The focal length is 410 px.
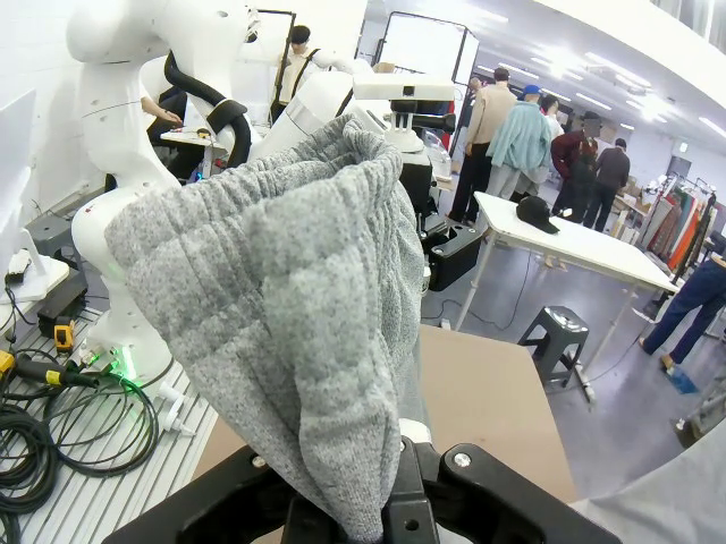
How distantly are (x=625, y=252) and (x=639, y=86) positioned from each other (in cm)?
438.5

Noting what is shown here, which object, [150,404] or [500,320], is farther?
[500,320]

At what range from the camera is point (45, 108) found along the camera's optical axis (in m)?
2.037

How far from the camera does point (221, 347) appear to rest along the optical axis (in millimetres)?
74

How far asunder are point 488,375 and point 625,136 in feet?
19.989

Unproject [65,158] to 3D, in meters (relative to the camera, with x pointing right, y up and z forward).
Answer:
(-2.282, 0.956, 2.447)

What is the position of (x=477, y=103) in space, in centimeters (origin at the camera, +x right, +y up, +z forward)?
(115.1, 181.9, 378.8)

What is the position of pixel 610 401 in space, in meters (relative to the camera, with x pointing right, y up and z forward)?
(1.582, -0.761, 2.220)

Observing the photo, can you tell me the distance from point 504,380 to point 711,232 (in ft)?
15.920

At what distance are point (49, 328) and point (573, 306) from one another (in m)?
3.649

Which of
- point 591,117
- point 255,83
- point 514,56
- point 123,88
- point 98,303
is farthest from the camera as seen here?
point 514,56

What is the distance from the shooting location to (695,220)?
3568 millimetres

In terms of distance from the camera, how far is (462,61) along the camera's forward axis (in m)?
4.146

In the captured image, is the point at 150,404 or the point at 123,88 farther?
the point at 150,404

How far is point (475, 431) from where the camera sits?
0.649m

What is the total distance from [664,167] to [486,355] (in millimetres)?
6241

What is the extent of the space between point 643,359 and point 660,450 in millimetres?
1092

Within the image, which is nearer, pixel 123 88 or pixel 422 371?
pixel 123 88

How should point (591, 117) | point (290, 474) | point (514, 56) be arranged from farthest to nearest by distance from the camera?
1. point (514, 56)
2. point (591, 117)
3. point (290, 474)

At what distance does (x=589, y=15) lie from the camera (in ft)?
10.514

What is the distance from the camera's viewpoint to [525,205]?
1899mm

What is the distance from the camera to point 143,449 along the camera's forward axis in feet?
1.969

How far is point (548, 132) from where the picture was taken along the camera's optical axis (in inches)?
135.37
